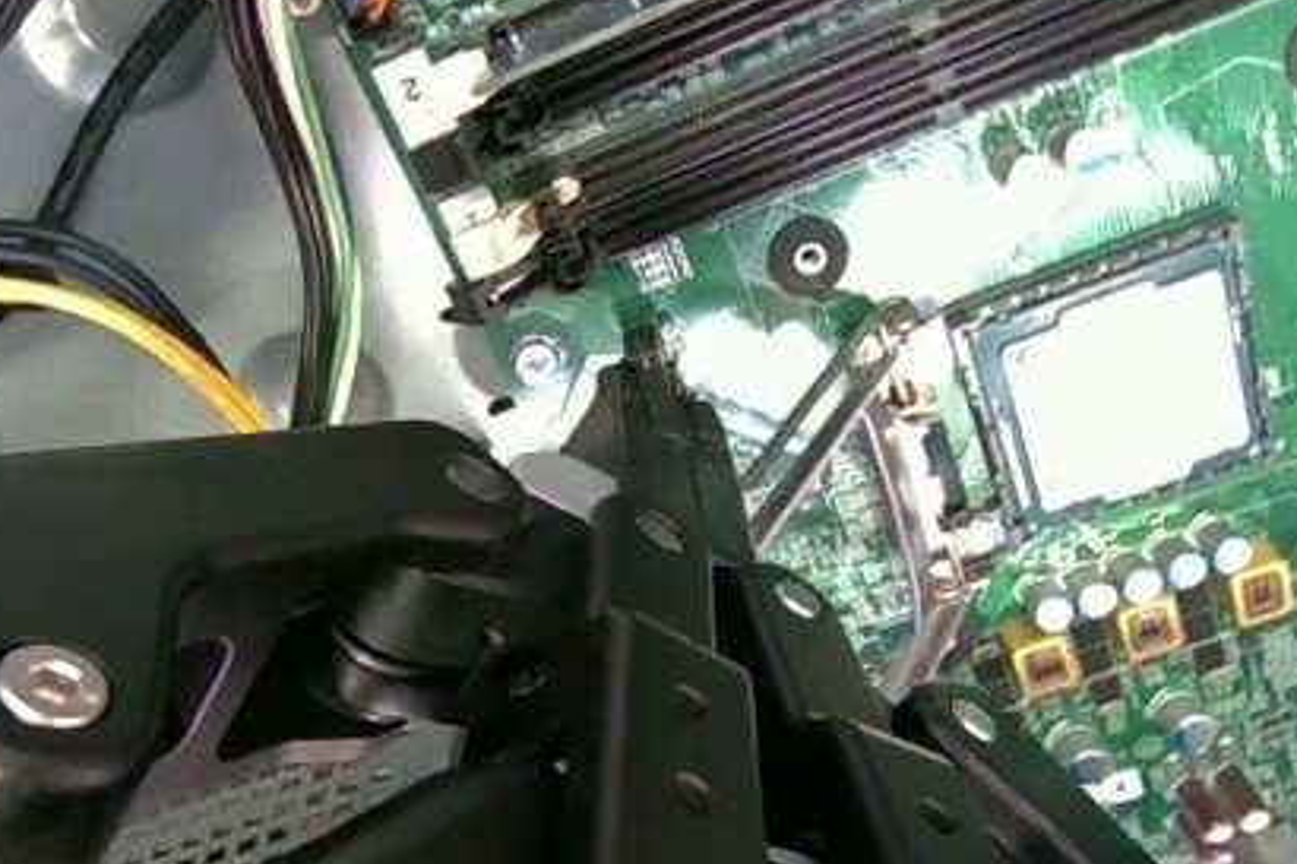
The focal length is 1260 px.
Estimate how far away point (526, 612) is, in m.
0.114
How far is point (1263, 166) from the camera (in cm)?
17.9
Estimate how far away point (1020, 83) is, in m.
0.170
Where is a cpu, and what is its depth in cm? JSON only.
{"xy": [1121, 381], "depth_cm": 19.0}
